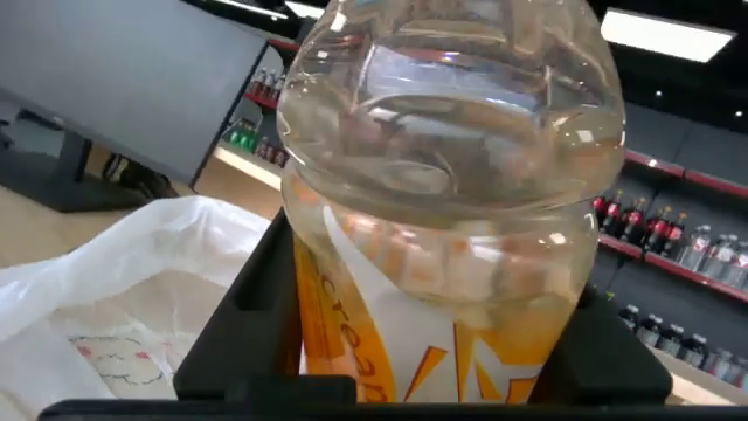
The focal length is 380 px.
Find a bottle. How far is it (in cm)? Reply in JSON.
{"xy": [671, 246], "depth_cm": 167.2}
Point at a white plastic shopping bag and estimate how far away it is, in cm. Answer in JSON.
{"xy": [108, 308], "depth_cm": 38.7}
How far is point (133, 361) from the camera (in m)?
0.35
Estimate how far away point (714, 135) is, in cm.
172.1
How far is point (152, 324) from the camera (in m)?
0.41
